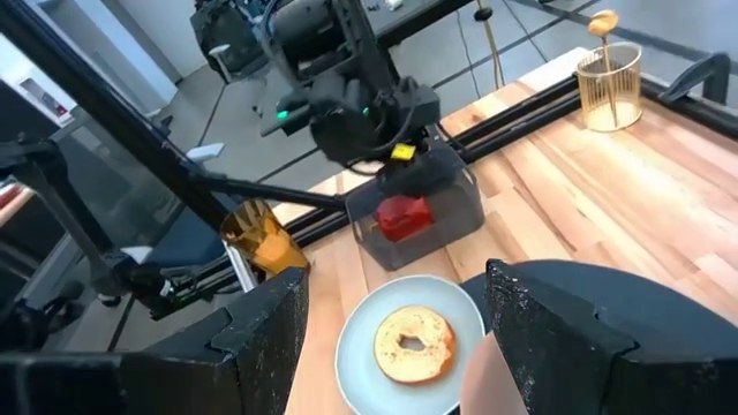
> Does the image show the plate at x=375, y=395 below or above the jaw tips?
Below
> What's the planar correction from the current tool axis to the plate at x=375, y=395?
Right by 0.1 cm; down by 30.9 cm
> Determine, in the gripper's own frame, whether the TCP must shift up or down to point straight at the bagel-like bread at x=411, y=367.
Down
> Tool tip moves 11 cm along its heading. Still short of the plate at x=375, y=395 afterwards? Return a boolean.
True
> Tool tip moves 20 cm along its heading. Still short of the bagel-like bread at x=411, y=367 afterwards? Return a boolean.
True
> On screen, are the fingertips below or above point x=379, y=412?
Above
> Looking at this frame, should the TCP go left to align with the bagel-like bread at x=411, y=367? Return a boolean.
False
